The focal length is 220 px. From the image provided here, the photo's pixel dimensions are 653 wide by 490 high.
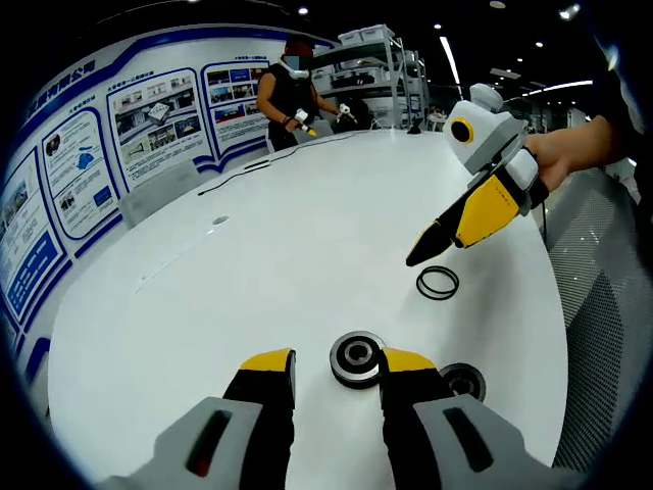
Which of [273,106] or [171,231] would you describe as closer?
[171,231]

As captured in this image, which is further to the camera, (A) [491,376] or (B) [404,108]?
(B) [404,108]

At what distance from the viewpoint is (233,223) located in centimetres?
40.2

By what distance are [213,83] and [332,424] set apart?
255.4 centimetres

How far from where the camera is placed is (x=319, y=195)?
1.433ft

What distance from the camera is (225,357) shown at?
16.3 cm

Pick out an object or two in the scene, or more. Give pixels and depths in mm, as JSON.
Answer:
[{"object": "person", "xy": [292, 92], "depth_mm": 1155}]

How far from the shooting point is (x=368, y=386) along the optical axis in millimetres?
130

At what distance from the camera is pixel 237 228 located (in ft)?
1.232

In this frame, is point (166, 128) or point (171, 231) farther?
point (166, 128)

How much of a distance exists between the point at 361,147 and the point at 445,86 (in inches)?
241.09

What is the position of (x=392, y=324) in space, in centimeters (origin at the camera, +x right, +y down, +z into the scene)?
(5.1, 6.4, 17.4)

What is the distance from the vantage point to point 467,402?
50 millimetres

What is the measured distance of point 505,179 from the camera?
3.70 inches

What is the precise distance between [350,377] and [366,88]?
255.9 cm

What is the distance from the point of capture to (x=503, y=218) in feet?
0.305

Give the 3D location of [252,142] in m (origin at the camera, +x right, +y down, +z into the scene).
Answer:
(-0.931, -1.243, 2.145)

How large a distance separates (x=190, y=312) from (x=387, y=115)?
2601mm
